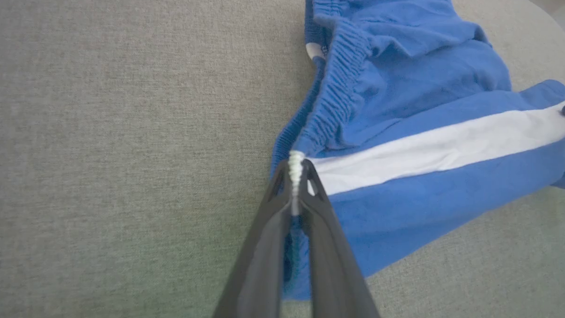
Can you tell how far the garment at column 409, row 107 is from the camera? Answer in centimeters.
approximately 15.0 cm
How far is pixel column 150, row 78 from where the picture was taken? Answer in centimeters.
approximately 13.7 cm
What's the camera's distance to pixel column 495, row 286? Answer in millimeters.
approximately 160 mm
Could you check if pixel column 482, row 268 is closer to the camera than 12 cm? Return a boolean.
false
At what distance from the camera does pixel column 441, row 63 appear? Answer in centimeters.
approximately 15.2 cm
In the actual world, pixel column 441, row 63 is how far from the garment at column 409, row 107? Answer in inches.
approximately 1.6 in
